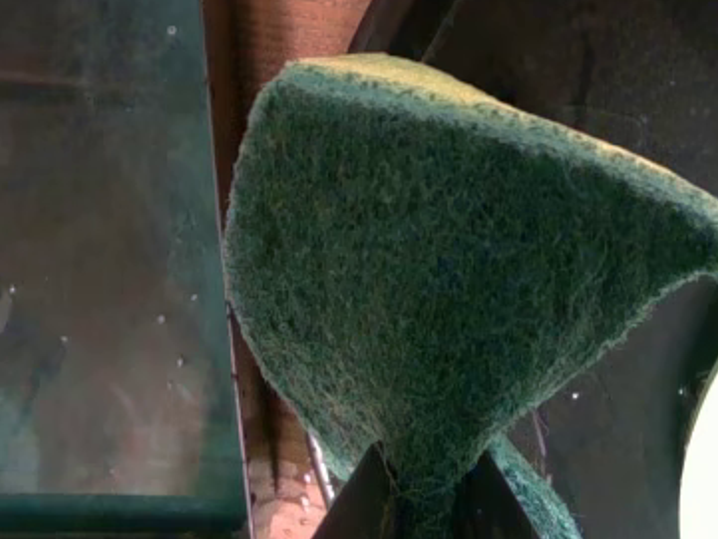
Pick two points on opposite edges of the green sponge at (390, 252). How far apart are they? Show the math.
Real size ~ 5.5 cm
Edges: (248, 128), (551, 392)
Apparent size = sqrt((551 - 248)**2 + (392 - 128)**2) = 402 px
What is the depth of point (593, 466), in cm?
20.6
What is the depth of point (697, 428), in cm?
19.5
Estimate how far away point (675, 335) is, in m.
0.196
